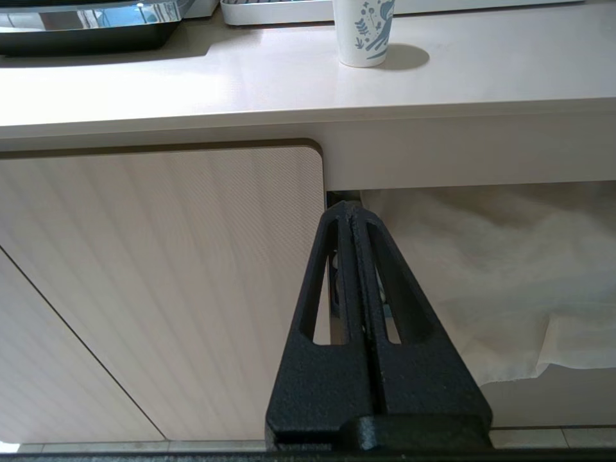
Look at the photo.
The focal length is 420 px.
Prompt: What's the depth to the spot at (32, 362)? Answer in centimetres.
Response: 73.5 cm

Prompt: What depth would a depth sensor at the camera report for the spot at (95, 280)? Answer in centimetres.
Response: 56.7 cm

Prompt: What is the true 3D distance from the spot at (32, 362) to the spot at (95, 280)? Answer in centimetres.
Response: 30.9 cm

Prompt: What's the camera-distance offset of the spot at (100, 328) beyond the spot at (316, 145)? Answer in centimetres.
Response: 23.2 cm

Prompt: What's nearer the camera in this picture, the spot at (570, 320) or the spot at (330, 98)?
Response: the spot at (330, 98)

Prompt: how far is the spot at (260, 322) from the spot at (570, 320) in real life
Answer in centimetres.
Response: 55.0 cm

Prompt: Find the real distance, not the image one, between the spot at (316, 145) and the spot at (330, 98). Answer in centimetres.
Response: 4.7 cm

